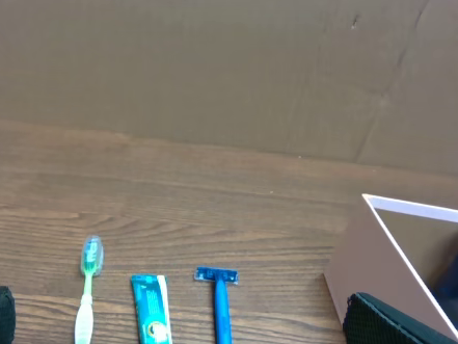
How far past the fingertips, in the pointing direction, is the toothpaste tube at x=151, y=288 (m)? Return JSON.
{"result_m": 0.159}
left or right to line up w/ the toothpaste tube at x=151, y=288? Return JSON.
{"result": "left"}
